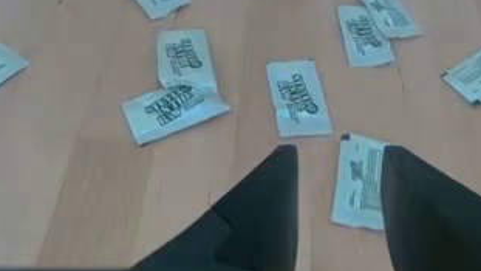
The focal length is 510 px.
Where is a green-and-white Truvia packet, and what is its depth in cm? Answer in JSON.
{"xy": [296, 93], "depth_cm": 34.1}
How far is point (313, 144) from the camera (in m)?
0.318
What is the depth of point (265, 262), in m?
0.061
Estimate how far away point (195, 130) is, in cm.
31.5
